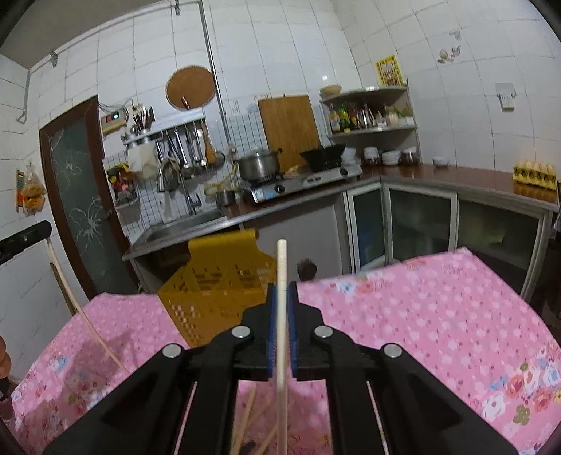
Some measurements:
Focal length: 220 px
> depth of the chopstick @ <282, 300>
Around 107 mm
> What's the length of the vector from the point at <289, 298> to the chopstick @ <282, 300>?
Around 4 mm
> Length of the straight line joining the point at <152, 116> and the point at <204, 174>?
Around 582 mm
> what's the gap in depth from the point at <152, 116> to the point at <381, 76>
Around 256 mm
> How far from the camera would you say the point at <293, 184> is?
Around 1172 mm
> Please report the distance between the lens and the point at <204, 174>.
Around 1444 mm
